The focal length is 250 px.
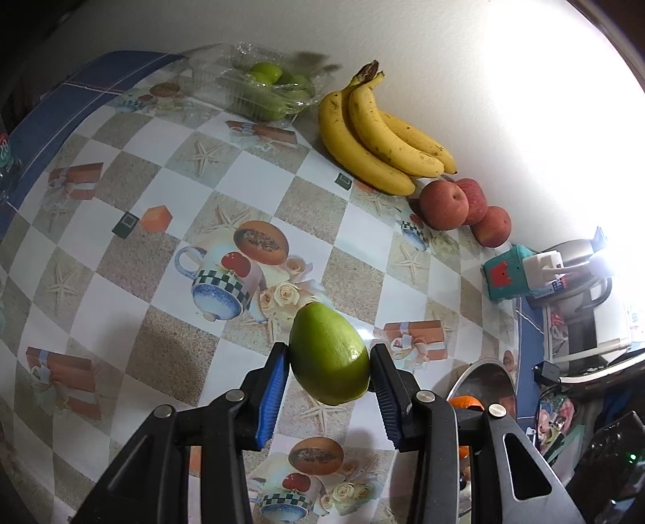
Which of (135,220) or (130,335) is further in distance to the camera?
(135,220)

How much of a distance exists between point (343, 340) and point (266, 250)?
0.136m

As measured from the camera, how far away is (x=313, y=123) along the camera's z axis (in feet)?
0.977

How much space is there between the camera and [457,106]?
0.892 feet

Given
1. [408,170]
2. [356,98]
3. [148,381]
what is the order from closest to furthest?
[148,381] < [356,98] < [408,170]

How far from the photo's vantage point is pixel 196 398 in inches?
6.23

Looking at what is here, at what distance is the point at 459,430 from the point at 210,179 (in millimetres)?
265

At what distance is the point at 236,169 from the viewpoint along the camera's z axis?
0.225 meters

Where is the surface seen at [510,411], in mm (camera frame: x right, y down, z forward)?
(295, 204, 276)

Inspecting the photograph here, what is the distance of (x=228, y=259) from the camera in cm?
20.0

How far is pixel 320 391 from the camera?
4.26 inches

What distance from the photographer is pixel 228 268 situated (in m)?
0.198

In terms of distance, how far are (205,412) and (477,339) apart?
1.182ft

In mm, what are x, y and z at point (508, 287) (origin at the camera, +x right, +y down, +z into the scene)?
(294, 5, 322)

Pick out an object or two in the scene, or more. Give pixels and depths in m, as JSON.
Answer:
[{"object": "green fruit", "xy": [329, 355], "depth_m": 0.105}, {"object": "table", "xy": [120, 298], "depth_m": 0.151}]

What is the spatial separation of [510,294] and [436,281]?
0.526 feet

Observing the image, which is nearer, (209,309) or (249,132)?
(209,309)

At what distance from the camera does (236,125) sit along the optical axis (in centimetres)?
24.2
